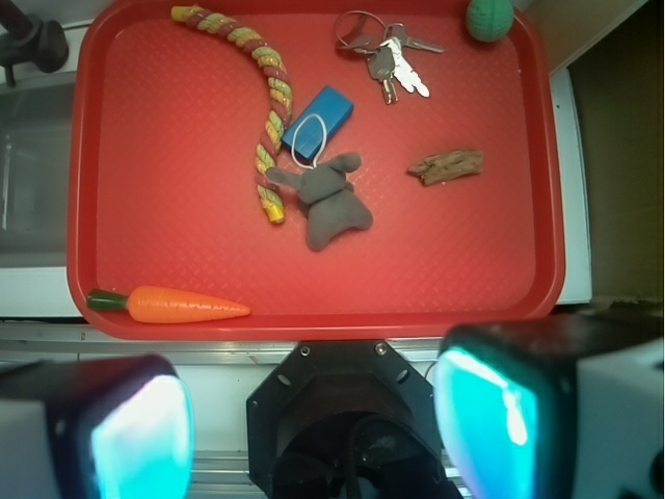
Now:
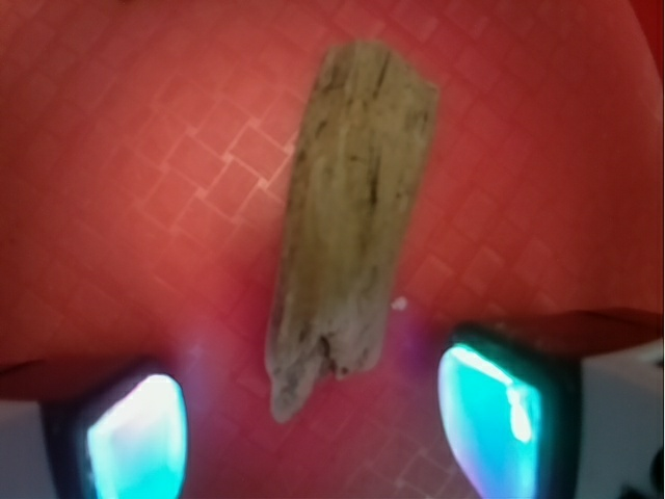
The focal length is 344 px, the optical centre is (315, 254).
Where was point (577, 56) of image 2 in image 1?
[497, 128]
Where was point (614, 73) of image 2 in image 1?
[510, 133]
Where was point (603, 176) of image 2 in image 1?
[501, 160]
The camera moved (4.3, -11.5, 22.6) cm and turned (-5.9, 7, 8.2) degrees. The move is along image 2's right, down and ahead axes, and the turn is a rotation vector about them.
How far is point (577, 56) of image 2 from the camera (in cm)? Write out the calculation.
In image 1: (497, 128)
Lens distortion: too large to triangulate
Depth ≈ 7.5 cm
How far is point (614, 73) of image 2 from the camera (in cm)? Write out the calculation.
In image 1: (510, 133)
Lens distortion: too large to triangulate
Depth ≈ 7.7 cm
